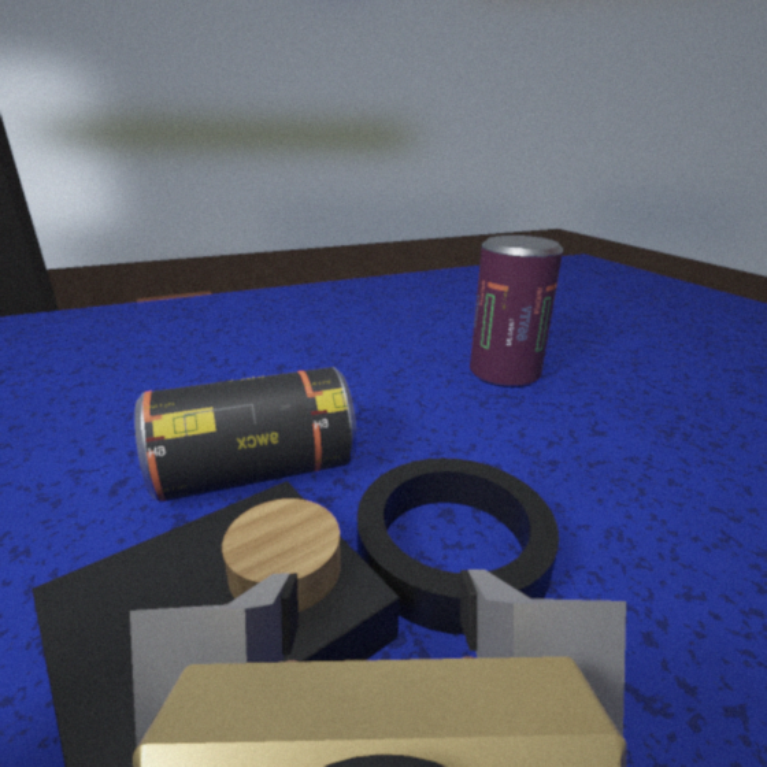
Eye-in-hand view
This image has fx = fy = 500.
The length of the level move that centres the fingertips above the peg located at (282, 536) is 7.1 cm.
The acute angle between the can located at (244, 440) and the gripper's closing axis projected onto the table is 19 degrees.
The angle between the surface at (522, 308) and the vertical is 0 degrees.
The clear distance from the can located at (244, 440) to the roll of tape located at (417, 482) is 2.7 cm.
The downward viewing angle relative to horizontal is 27 degrees.
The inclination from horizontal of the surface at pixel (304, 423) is 61 degrees.
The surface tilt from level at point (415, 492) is 90 degrees.
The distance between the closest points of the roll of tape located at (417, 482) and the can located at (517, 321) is 15.0 cm.
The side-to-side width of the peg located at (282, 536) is 5.0 cm.
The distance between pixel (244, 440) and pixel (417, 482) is 10.2 cm.
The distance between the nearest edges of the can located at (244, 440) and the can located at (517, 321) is 15.3 cm.
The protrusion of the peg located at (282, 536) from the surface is 1.9 cm.
